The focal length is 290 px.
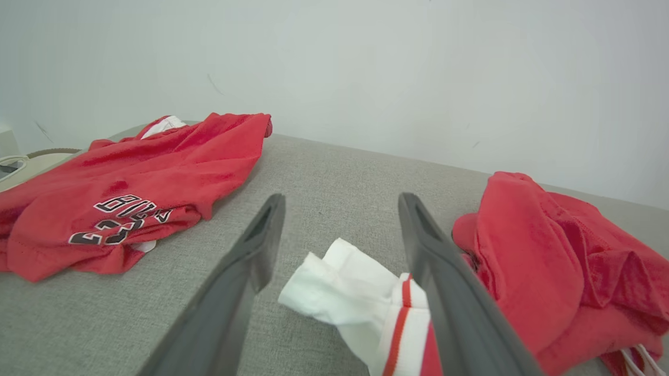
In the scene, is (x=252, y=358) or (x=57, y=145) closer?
(x=252, y=358)

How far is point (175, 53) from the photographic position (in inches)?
21.35

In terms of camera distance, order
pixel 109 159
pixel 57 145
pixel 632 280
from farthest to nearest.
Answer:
pixel 57 145 → pixel 109 159 → pixel 632 280

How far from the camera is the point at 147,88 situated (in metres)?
0.574

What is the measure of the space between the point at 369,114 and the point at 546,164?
39.0 cm

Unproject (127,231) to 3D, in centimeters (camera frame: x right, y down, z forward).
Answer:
(-14.4, 3.0, 19.6)

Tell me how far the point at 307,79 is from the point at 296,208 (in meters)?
0.360

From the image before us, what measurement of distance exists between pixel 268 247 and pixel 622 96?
2.420 feet

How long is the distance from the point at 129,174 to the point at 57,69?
0.559 metres

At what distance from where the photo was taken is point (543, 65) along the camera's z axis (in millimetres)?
506

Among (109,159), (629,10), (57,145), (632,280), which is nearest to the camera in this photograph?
(632,280)

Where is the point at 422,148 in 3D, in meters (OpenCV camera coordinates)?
(0.183, -0.081, 0.593)

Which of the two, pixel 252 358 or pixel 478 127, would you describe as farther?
pixel 478 127

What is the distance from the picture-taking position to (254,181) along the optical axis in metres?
0.300

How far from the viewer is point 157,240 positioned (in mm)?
215

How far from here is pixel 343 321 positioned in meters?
0.123

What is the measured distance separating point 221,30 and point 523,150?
0.634 m

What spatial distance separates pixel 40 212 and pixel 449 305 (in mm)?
252

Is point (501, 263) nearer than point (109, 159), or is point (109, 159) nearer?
point (501, 263)

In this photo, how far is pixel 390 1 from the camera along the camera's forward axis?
48.3 cm

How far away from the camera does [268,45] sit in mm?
526

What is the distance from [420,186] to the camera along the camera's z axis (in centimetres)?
34.2

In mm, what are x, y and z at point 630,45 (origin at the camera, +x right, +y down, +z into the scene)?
(525, -255, 474)
